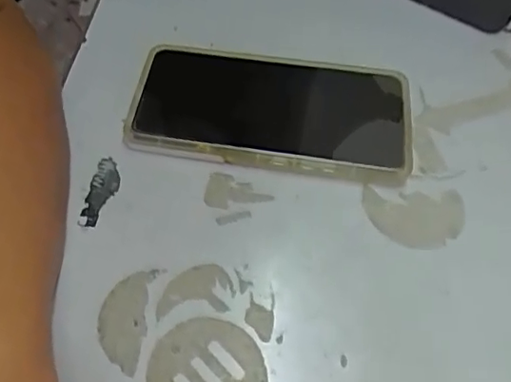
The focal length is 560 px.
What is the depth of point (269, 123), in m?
0.341
